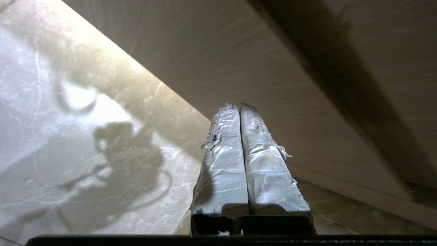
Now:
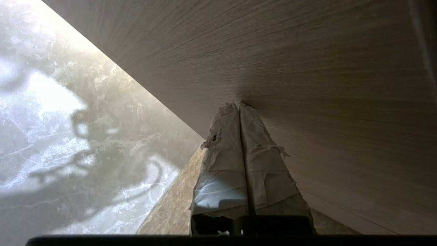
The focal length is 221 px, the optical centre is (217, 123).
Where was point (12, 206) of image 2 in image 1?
[90, 200]
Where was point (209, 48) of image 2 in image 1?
[244, 87]
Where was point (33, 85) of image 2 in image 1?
[102, 107]
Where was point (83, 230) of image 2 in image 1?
[139, 221]
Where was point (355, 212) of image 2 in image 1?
[343, 179]
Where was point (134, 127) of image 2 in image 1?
[175, 136]
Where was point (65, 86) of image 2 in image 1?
[123, 106]
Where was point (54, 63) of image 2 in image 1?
[116, 90]
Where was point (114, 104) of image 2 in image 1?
[159, 117]
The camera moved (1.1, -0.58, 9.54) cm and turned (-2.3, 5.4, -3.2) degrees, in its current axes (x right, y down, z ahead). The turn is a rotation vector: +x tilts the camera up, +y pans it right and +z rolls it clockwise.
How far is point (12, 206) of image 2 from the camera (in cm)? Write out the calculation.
Same point in image 1: (90, 200)
Lens distortion: small
Corrected for the turn = (90, 200) rotated by (2.3, -5.4, 3.2) degrees = (58, 187)
Disparity in x = 58 − 12 = 46 px
Pixels from centre = 58 − 217 = -159 px
Depth = (focal length × move right − pixels from centre × move ahead) / disparity = (221 × 1.1 − (-159) × 9.54) / 46 = (243.1 − (-1516.86)) / 46 = 1759.96 / 46 = 38.3 cm
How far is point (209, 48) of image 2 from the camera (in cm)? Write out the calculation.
Same point in image 1: (244, 87)
Lens distortion: small
Corrected for the turn = (244, 87) rotated by (2.3, -5.4, 3.2) degrees = (225, 79)
Disparity in y = 79 − 48 = 31 px
Pixels from centre = 79 − 123 = -44 px
Depth = (focal length × move down − pixels from centre × move ahead) / disparity = (221 × (-0.58) − (-44) × 9.54) / 31 = (-128.18 − (-419.76)) / 31 = 291.58 / 31 = 9.4 cm
